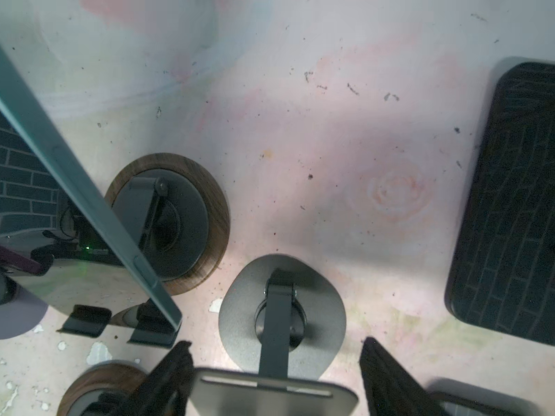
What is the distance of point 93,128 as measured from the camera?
0.175m

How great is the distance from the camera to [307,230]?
15.9 centimetres

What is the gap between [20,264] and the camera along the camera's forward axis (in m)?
0.088

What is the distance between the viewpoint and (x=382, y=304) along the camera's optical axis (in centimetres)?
15.3

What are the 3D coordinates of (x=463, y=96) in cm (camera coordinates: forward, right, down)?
(15.3, 11.7, -6.5)

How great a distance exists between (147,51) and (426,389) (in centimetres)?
28.9

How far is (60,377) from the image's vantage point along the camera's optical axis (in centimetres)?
17.3

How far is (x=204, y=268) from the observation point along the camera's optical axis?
0.157m

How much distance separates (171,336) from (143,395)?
6.2 cm

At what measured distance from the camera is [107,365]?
0.167 meters

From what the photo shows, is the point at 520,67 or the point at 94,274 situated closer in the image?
the point at 94,274

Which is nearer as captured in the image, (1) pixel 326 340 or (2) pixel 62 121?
(1) pixel 326 340

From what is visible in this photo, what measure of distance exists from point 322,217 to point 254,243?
0.049 metres

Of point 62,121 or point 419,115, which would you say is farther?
point 62,121

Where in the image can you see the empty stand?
(274, 394)

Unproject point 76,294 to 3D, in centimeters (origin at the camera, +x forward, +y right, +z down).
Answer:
(10.7, -9.4, 3.8)

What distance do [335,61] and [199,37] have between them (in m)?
0.096

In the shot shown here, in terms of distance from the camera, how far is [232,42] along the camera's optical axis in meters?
0.167
